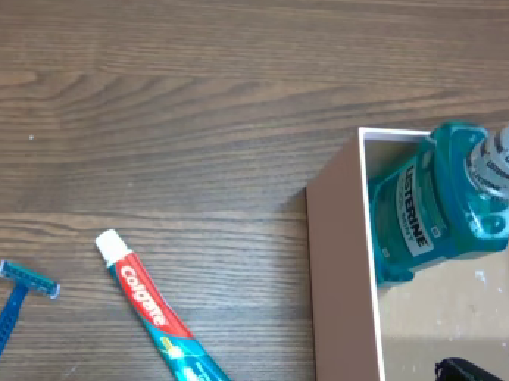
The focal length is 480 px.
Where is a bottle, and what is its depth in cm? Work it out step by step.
Position in the image: (442, 199)
Edge pixels: (445, 124), (487, 251)
Span in pixels = sqrt((487 - 445)^2 + (251 - 124)^2) = 134 px
Real span ≈ 7.2 cm
Distance = focal length * real span / span in pixels = 480 * 7.2 / 134 = 25.8 cm
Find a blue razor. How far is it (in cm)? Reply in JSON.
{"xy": [30, 280], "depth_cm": 32.0}
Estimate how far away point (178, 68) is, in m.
0.404
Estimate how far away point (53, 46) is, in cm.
39.7
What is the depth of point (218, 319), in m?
0.342
